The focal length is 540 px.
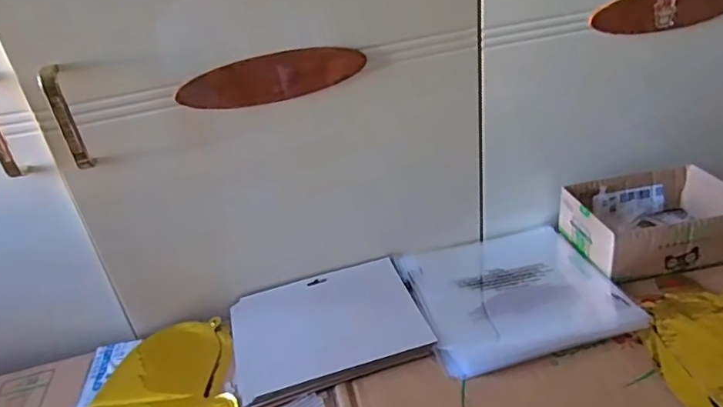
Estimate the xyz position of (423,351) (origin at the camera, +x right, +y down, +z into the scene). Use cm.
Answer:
(6.6, 15.6, 56.4)

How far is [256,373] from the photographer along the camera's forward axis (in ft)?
1.847

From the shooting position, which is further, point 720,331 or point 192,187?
point 192,187

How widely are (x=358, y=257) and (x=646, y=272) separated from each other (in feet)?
1.176

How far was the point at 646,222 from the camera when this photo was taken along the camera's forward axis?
0.714 metres

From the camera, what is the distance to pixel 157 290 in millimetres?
640

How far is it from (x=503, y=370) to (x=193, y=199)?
0.406 meters

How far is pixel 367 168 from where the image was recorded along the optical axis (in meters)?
0.734

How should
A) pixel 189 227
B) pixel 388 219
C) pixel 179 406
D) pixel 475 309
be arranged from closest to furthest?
pixel 179 406
pixel 475 309
pixel 189 227
pixel 388 219

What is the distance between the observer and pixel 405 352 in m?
0.566

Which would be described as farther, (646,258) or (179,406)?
(646,258)

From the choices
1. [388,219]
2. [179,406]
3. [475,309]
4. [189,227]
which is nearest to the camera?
[179,406]

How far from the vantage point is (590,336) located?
1.838 ft

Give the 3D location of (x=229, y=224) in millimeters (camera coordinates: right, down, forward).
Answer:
(-169, 27, 686)

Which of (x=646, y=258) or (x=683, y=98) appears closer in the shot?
(x=646, y=258)

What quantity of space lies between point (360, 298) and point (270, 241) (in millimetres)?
152

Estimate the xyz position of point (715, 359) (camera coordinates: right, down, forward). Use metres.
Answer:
(0.346, 0.153, 0.519)

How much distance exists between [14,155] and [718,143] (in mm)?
898

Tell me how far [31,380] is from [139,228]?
0.209 metres

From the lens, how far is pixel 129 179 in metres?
0.603

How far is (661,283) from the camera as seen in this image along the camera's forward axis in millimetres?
624

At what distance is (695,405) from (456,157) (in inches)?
15.07

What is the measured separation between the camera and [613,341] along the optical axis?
0.553 metres
